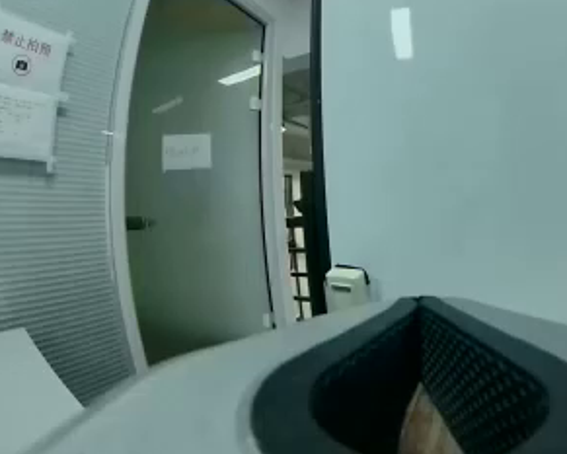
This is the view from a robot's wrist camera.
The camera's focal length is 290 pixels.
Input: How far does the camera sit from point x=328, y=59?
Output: Estimated at 44.6 centimetres.
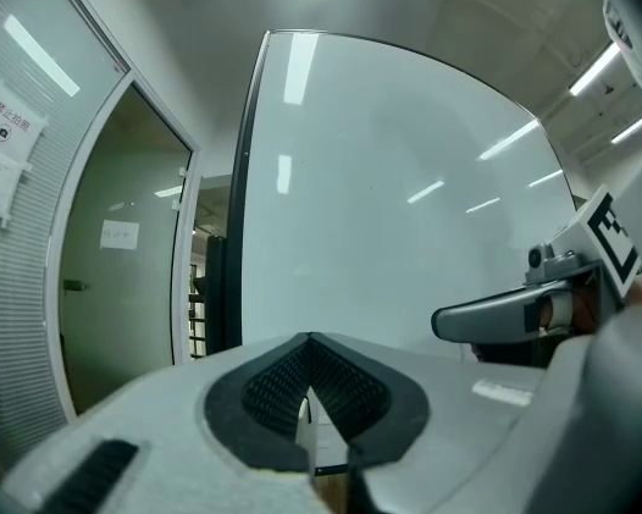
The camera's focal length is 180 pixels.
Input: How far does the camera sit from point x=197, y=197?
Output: Estimated at 143.7 centimetres.
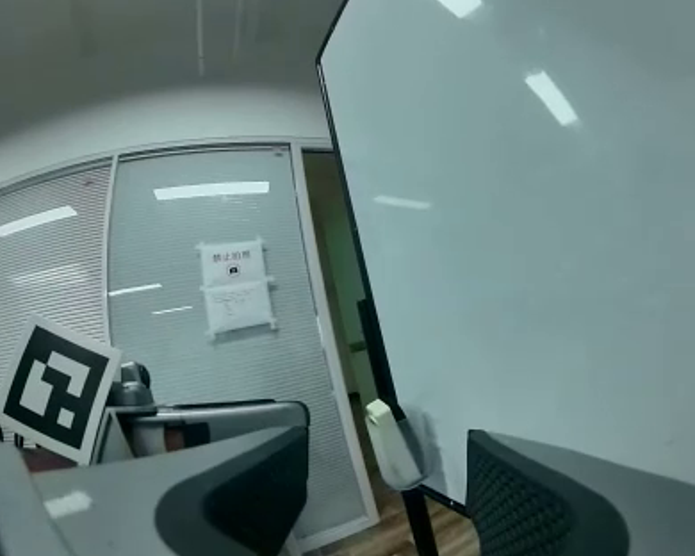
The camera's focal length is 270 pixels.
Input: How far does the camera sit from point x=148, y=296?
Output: Estimated at 120.2 centimetres.
